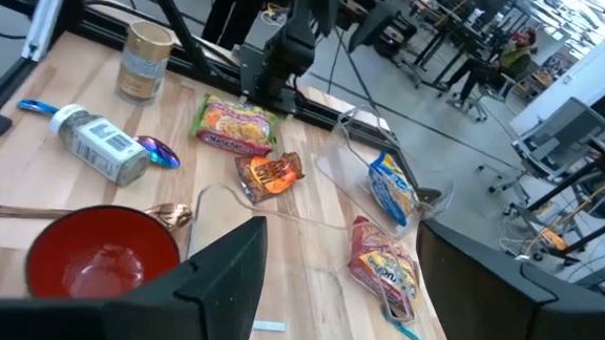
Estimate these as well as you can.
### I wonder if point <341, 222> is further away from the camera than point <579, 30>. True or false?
False

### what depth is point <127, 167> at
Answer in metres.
0.41

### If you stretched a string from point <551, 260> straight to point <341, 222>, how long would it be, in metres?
3.39

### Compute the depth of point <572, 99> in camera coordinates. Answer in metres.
3.23

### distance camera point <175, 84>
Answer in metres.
0.63

